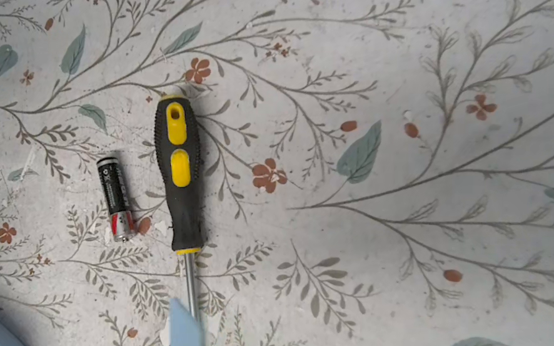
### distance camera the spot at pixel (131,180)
about 0.253 m

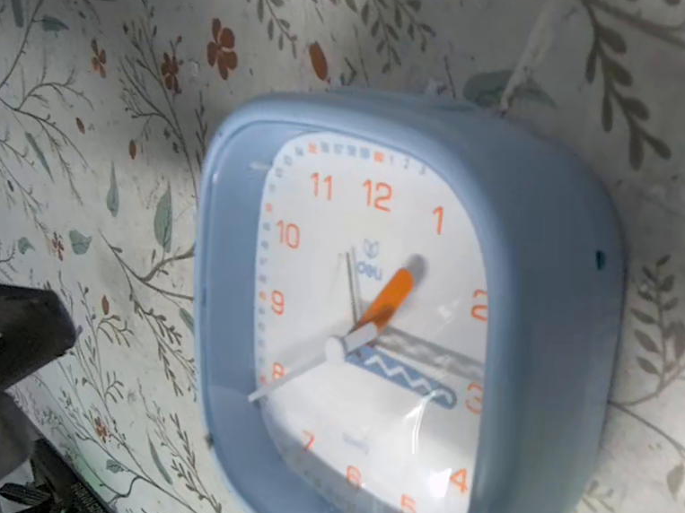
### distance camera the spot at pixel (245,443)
about 0.152 m

